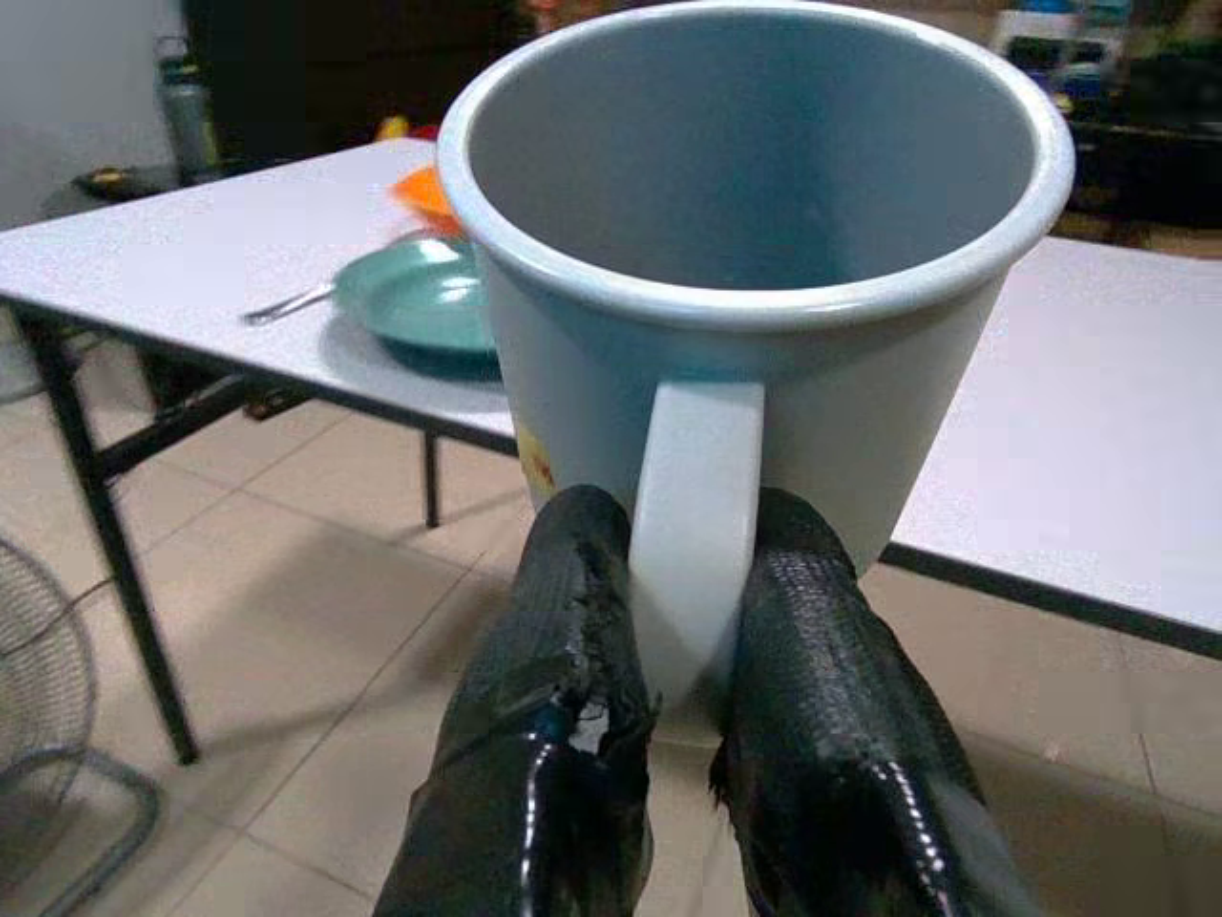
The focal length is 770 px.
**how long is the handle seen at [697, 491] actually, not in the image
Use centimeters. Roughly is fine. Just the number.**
4

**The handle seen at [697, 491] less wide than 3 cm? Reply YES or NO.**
YES

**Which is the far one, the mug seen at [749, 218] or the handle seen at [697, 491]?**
mug

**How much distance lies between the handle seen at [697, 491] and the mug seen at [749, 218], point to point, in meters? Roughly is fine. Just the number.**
0.09

